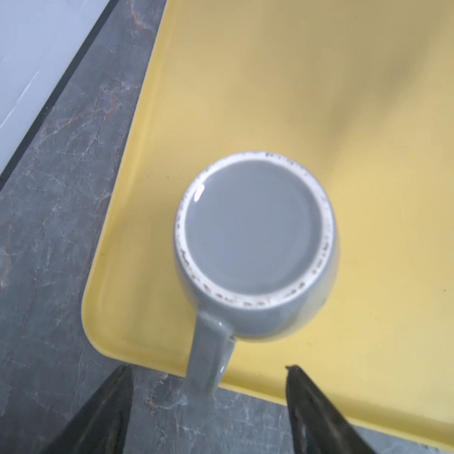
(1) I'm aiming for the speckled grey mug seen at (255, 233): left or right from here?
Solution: right
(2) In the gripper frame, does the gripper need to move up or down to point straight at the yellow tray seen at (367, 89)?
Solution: up
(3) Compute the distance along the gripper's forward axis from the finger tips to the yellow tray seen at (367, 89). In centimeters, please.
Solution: approximately 16.4 centimeters
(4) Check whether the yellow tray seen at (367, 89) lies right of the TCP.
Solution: yes
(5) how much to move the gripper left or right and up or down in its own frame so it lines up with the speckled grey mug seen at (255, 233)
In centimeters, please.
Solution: right 1.7 centimeters, up 4.9 centimeters
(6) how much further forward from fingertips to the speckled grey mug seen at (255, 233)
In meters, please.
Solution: approximately 0.015 meters
